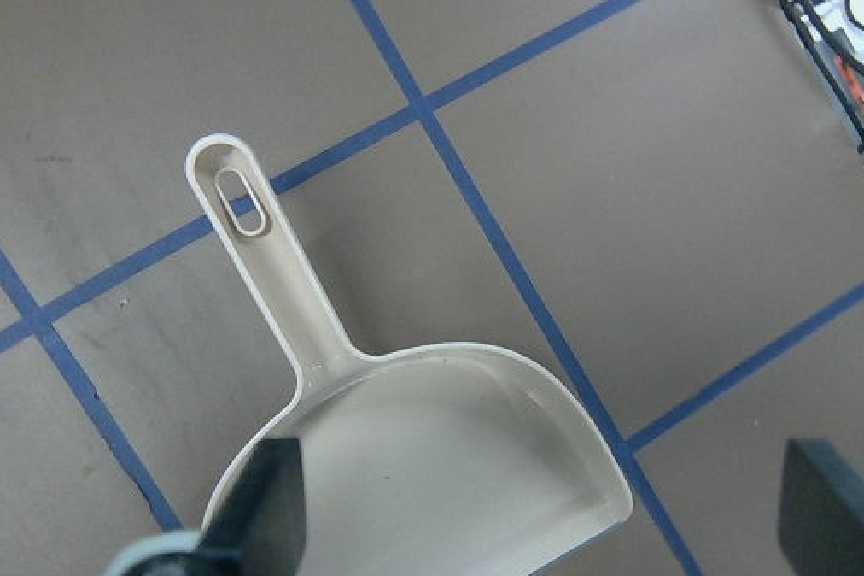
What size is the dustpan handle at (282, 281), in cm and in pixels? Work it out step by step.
Real span: about 14.3 cm
Edge pixels: (207, 136), (333, 381)
Span in the image = sqrt((333 - 207)^2 + (381 - 136)^2) = 276 px
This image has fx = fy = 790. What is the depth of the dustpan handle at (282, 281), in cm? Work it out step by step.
Distance = focal length * real span / span in the image = 790 * 14.3 / 276 = 40.9 cm
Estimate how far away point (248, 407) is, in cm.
43.4
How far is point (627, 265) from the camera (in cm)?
48.3
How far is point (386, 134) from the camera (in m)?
0.461
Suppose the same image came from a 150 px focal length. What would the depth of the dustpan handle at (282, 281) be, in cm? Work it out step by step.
Distance = focal length * real span / span in the image = 150 * 14.3 / 276 = 7.8 cm
